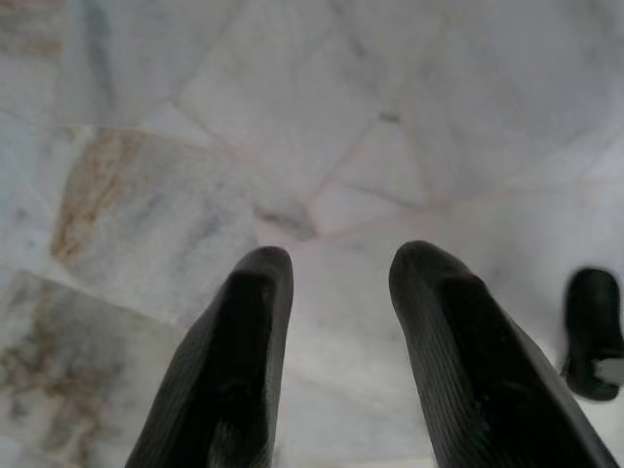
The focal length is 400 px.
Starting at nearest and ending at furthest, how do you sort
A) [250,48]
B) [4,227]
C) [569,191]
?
[569,191]
[250,48]
[4,227]

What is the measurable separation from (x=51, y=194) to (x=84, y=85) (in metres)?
0.231

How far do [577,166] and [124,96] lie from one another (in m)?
0.810

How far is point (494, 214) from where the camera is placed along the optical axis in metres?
0.631

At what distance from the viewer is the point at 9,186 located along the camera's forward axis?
31.50 inches

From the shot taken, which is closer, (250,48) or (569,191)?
(569,191)

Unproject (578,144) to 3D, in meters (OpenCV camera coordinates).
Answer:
(0.407, -0.142, 0.616)

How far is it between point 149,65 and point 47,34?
10.87 inches

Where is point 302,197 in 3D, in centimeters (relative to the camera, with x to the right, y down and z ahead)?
(-2.4, -6.5, 67.6)

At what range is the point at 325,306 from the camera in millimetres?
671

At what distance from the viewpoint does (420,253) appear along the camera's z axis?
3.71 inches

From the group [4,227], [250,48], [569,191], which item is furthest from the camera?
[4,227]

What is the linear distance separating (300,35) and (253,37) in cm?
8.5

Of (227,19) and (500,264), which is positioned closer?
(500,264)

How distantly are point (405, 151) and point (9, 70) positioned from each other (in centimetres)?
84.6

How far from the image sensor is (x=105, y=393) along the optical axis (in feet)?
2.503

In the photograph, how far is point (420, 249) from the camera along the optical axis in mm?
98

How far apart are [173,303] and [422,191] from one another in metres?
0.477

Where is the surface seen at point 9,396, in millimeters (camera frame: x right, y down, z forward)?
(-626, 326, 806)

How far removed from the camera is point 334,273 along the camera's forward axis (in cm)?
66.9

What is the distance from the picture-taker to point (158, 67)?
0.754 meters

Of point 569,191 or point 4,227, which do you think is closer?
point 569,191

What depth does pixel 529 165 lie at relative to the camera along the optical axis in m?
0.625
